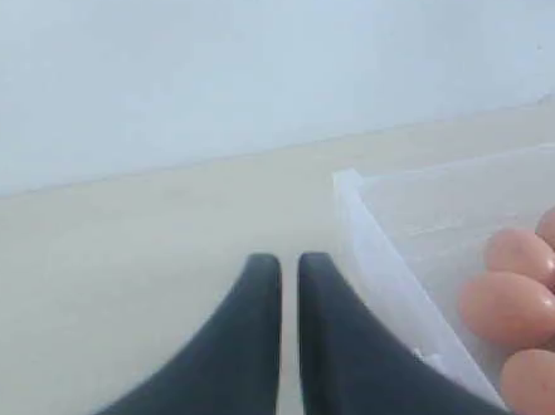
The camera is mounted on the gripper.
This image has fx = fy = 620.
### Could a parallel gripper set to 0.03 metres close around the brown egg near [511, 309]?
No

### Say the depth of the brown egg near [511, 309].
About 334 millimetres

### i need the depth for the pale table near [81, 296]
About 449 millimetres

